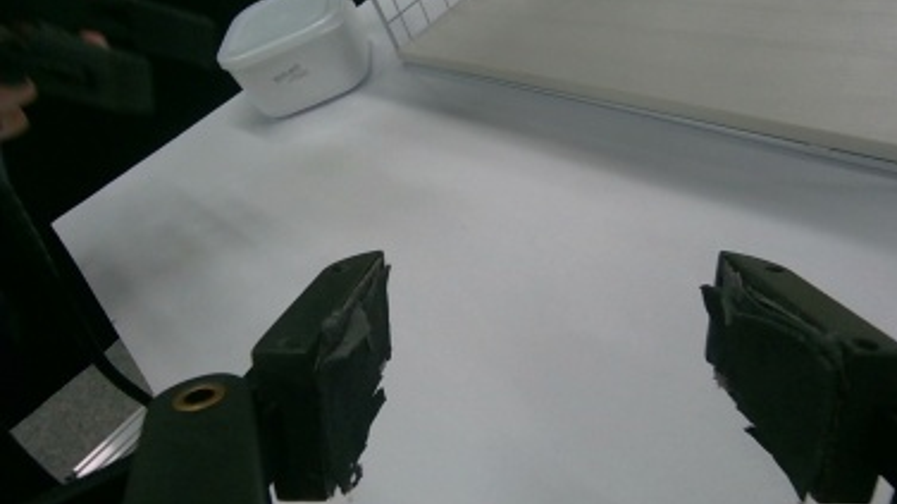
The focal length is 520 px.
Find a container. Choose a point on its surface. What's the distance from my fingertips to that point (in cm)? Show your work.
Where the fingertips would meet: pixel (545, 287), depth ≈ 11.2 cm
Container: pixel (292, 53), depth ≈ 41.4 cm
Forward = object depth - fingertip depth = 41.4 - 11.2 = 30.2 cm
Right of the fingertips ≈ -17.9 cm
Down from the fingertips ≈ -17.0 cm
Total distance = √(forward² + right² + down²) = √(30.2² + (-17.9)² + (-17.0)²) = 39.0 cm
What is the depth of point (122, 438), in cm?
111.8
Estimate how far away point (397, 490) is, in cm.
21.1
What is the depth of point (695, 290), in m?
0.227
